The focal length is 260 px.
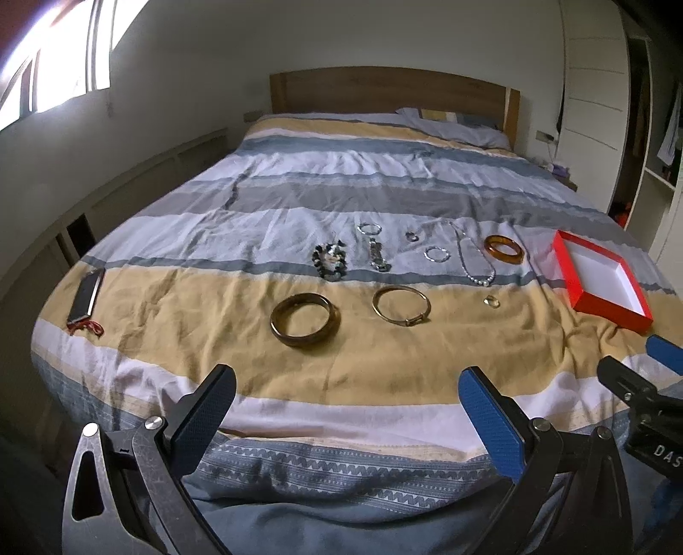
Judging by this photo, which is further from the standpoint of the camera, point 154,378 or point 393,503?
point 154,378

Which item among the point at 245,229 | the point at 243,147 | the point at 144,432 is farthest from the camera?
the point at 243,147

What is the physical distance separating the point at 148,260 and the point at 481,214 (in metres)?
0.682

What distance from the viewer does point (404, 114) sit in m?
1.464

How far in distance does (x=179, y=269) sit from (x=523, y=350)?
0.491m

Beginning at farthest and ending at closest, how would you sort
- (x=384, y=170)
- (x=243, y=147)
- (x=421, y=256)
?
(x=243, y=147) → (x=384, y=170) → (x=421, y=256)

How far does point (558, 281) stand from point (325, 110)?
1828mm

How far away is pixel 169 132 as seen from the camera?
3.725ft

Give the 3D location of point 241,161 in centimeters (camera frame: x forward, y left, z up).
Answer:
(88.3, 41.2, 50.6)

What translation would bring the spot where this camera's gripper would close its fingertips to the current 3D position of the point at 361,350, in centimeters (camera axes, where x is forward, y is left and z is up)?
(12.7, -1.5, -2.4)

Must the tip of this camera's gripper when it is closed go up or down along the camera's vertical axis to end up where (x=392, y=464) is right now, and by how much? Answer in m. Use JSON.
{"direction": "down", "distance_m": 0.083}

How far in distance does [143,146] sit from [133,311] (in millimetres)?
1345

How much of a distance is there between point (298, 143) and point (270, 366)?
1155 millimetres

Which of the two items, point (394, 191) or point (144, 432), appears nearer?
point (144, 432)

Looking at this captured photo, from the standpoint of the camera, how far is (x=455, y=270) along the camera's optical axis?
357 millimetres

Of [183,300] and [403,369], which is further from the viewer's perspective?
[183,300]

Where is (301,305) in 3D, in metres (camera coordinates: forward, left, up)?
(0.313, 0.055, -0.017)

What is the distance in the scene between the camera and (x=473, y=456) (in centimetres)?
15.7

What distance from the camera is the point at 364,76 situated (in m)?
1.373

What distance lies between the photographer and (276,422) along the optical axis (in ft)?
0.652

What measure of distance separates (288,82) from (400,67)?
80.2 cm

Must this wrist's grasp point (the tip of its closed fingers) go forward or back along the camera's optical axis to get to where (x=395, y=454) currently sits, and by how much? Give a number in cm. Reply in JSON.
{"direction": "forward", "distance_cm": 3.2}

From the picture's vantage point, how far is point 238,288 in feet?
1.084

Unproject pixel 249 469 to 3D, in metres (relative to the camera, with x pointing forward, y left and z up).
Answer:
(0.154, 0.073, -0.134)

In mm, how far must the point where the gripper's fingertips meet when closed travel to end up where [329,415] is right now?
104

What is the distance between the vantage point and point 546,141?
1445mm

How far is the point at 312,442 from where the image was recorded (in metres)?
0.177
